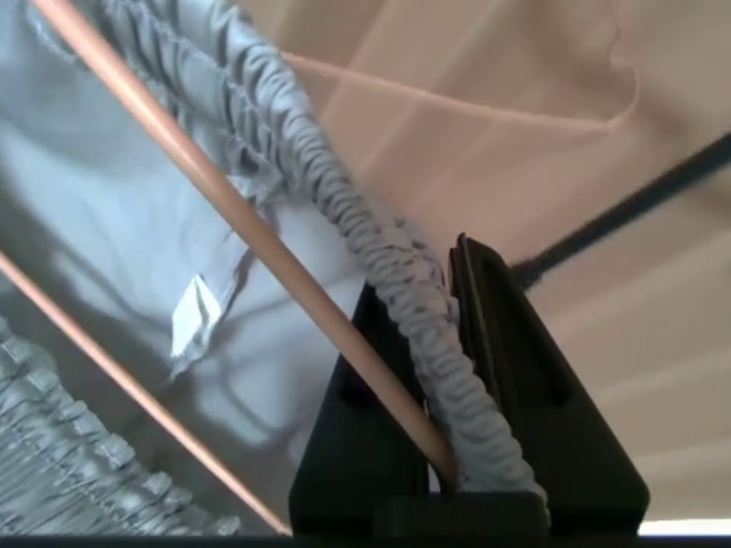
Operator: Of the spot at pixel (384, 110) and the spot at pixel (404, 198), which lies nearer to the camera?
Robot: spot at pixel (384, 110)
Operator: Of the spot at pixel (666, 280) and the spot at pixel (577, 306), which lies nearer to the camera?
Robot: spot at pixel (666, 280)
Operator: Of the spot at pixel (434, 157) and the spot at pixel (608, 401), which lies nearer to the camera?
Robot: spot at pixel (434, 157)
Operator: For this image, determine the depth of the spot at pixel (695, 291). Measure in meters. Number only.
Robot: 0.744
